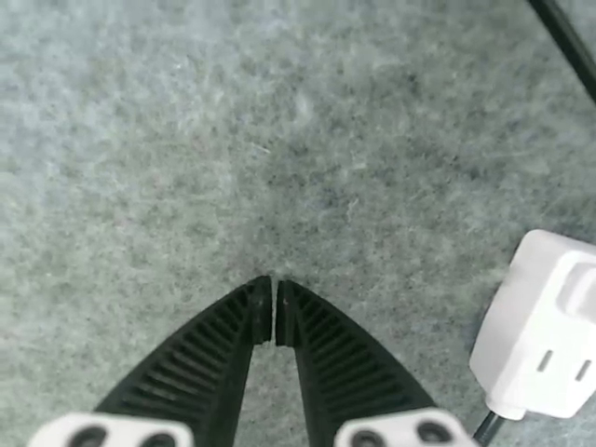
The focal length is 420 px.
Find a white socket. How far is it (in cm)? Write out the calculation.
Position in the image: (546, 336)
Edges: (532, 230), (532, 412)
Span in pixels = 412 - 230 = 182 px
Actual span ~ 5.2 cm
Depth = focal length * actual span / span in pixels = 420 * 5.2 / 182 = 12.0 cm
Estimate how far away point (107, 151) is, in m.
0.113
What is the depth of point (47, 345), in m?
0.129
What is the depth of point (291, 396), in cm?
13.7
